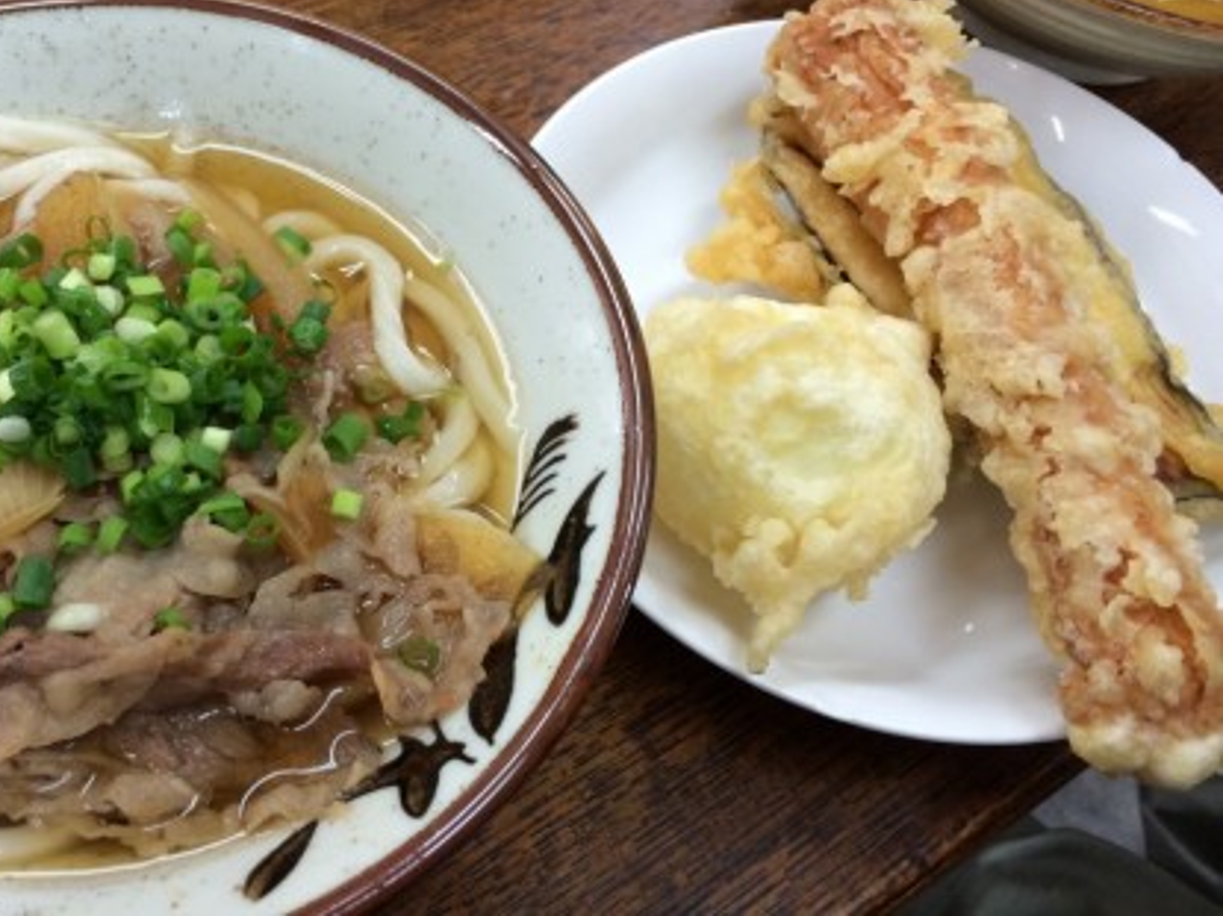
(1) Tell me the width of the tempura piece at (794, 446) in the real world.
[A] 2.2 cm [B] 6.8 cm [C] 3.9 cm
Solution: [B]
(2) What's the distance from my viewpoint to the tempura piece at (794, 446)?
[A] 22.1 cm [B] 10.9 cm [C] 44.6 cm [D] 5.4 cm
Solution: [C]
